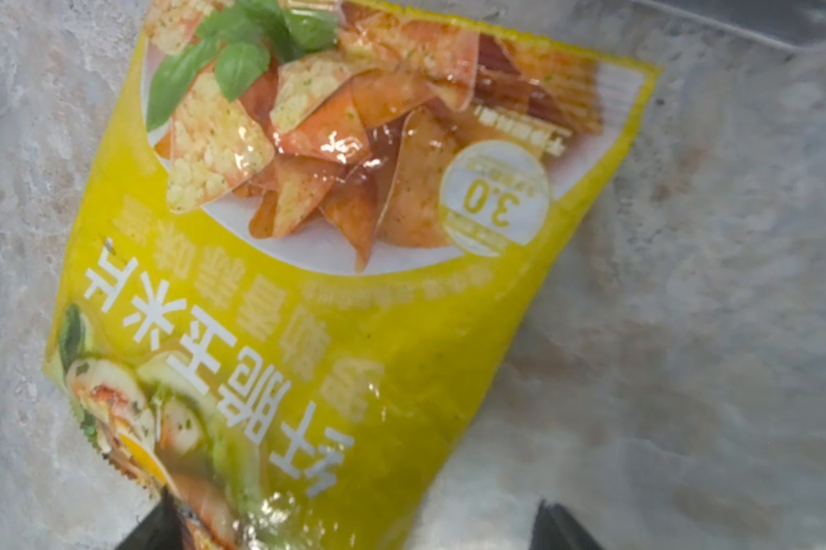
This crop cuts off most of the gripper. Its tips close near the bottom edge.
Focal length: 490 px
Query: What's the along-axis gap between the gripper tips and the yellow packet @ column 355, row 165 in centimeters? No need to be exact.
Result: 4 cm.
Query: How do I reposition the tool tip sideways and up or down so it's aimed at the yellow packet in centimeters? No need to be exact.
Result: Right: 0 cm, up: 6 cm.
